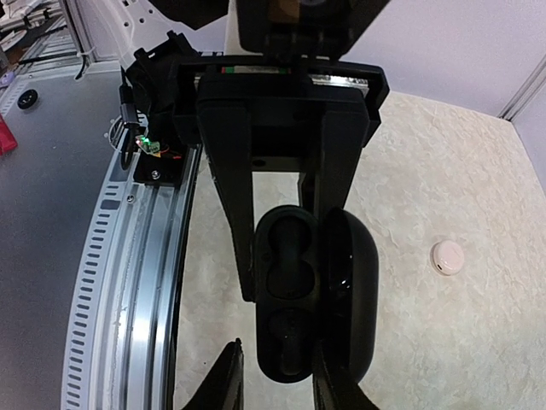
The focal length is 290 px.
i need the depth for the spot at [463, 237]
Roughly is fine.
Approximately 38 cm.
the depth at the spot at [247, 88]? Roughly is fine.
Approximately 11 cm.
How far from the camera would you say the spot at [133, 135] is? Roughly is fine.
Approximately 34 cm.
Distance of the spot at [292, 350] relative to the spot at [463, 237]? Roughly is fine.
Approximately 40 cm.
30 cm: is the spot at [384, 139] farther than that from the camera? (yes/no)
Yes.
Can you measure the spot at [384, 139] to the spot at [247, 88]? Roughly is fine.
Approximately 40 cm.
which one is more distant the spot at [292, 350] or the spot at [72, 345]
The spot at [72, 345].
